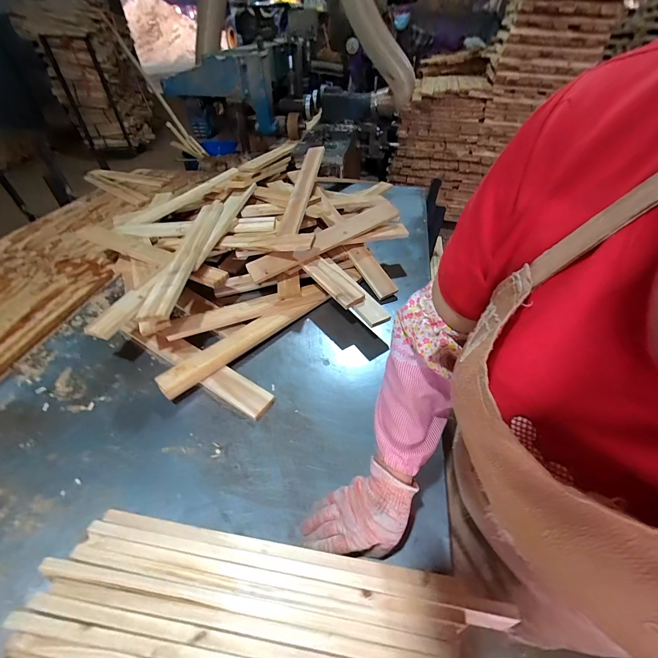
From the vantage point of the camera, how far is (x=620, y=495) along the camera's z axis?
17.3cm

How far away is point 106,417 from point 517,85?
78.70 inches

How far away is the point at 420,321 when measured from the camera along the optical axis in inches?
14.17

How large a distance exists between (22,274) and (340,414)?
1001 mm

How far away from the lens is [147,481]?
525 mm

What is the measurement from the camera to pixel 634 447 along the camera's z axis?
0.17 metres

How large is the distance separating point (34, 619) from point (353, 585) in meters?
0.37

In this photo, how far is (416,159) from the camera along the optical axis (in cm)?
180.1

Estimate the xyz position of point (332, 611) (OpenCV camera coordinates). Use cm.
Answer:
(0.4, 33.7, 37.0)

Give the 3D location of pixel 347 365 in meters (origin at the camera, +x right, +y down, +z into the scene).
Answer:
(0.042, 0.081, 0.693)

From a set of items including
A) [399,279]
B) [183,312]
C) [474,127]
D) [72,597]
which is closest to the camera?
[72,597]

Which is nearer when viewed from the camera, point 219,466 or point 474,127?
point 219,466

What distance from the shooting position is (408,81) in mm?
1218

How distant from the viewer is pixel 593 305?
0.18m

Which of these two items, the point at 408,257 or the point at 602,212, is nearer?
the point at 602,212

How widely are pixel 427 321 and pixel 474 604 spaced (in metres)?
0.35

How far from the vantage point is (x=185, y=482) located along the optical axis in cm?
52.8

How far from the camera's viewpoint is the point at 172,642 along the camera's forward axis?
1.139 ft

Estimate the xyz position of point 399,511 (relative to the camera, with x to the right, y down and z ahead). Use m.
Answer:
(0.095, 0.247, 0.420)

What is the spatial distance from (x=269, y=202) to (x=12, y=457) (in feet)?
2.80

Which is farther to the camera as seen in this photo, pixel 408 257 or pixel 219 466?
pixel 408 257

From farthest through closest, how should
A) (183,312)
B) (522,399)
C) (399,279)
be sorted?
(399,279)
(183,312)
(522,399)

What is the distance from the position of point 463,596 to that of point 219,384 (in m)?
0.51
